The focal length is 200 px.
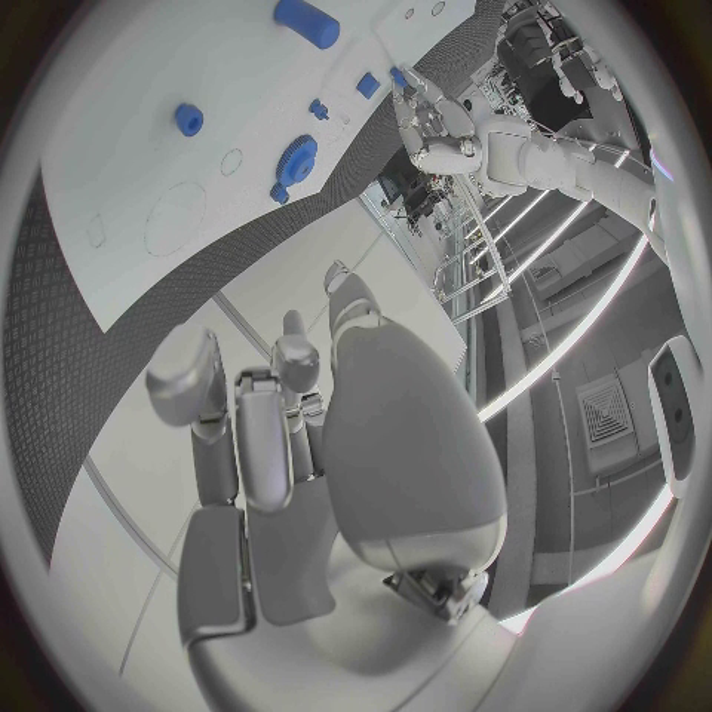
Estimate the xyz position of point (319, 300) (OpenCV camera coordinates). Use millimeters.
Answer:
(-168, -245, 1090)

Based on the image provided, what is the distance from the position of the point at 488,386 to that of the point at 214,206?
3071 millimetres

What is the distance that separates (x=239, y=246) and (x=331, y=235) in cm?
88.6

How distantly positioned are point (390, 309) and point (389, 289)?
0.095 m

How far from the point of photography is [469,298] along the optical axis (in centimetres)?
296.4

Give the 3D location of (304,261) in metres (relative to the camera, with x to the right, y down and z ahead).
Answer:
(-0.248, -0.414, 1.042)

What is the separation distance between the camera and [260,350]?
1035mm

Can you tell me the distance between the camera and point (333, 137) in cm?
22.5

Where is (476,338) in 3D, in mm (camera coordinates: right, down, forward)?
(1923, -199, 2666)

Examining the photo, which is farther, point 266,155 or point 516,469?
point 516,469

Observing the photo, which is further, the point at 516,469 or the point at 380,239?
the point at 516,469

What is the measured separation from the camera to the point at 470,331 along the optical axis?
8.995 ft

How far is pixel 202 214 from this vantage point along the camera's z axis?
0.147m

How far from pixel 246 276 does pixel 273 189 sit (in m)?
0.895

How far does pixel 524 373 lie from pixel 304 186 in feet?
9.094

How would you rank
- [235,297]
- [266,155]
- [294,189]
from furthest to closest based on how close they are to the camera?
[235,297] → [294,189] → [266,155]

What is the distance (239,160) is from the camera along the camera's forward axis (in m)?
0.137

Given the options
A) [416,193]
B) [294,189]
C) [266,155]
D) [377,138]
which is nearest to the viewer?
[266,155]

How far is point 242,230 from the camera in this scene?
24.2 centimetres

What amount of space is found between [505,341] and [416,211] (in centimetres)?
203.7

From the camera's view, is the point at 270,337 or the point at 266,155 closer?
the point at 266,155

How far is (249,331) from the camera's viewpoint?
1011 millimetres

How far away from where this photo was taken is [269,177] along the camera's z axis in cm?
19.6
